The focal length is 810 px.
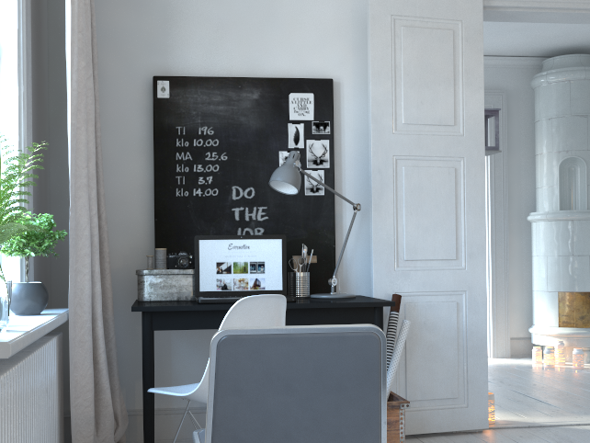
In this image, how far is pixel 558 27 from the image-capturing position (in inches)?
267

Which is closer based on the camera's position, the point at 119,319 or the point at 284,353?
the point at 284,353

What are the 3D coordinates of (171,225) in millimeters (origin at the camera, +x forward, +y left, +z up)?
(4197, 640, -22)

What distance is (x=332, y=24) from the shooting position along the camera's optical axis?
444 centimetres

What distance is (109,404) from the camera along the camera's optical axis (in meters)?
3.52

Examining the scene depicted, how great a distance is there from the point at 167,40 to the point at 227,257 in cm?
124

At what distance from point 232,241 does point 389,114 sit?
43.1 inches

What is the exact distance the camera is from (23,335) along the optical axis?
7.45ft

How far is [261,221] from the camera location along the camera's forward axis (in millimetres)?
4273

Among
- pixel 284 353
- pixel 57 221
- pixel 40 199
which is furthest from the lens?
pixel 57 221

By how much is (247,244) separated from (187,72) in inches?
40.6

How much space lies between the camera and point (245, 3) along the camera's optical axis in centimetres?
438

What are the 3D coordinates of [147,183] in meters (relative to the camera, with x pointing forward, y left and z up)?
(4.25, 0.77, 0.20)

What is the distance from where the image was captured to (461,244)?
4.41 meters

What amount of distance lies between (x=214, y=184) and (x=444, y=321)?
142 cm

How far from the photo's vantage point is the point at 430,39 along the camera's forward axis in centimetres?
440

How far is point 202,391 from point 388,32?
89.2 inches

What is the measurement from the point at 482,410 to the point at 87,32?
9.15ft

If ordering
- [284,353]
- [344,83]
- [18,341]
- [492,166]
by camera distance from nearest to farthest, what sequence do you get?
[284,353] → [18,341] → [344,83] → [492,166]

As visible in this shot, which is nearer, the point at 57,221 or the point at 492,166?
the point at 57,221

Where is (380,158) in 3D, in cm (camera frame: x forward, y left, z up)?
(428, -45, 33)

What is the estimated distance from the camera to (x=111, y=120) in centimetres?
423

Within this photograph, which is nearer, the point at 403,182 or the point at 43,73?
the point at 43,73
